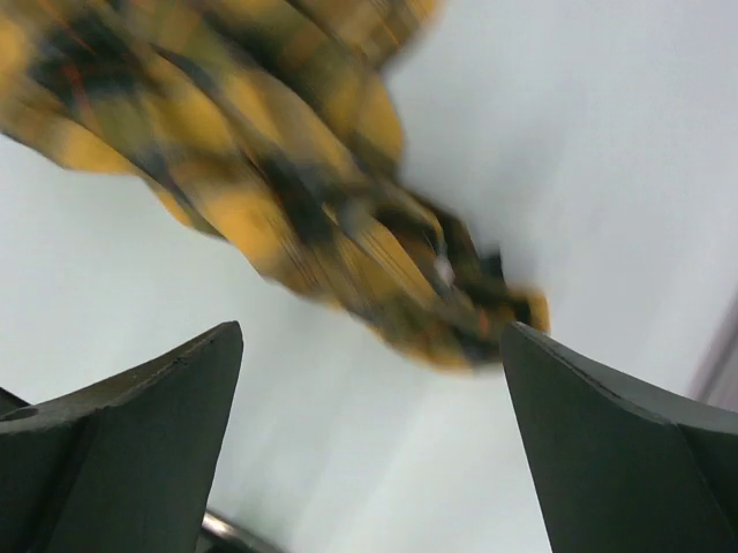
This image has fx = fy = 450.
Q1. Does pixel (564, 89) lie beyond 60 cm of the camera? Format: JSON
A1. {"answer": false}

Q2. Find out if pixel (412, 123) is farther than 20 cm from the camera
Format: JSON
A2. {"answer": true}

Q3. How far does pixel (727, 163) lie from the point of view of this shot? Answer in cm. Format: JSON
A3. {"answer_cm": 34.1}

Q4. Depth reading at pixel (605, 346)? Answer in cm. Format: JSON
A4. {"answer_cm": 35.4}

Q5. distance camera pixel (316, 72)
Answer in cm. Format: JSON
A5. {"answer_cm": 35.1}

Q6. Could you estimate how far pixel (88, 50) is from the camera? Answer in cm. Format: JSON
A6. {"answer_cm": 33.2}

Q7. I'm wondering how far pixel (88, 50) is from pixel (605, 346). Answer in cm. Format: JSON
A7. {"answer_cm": 45.3}

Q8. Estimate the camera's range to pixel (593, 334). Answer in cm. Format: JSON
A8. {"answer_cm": 35.5}

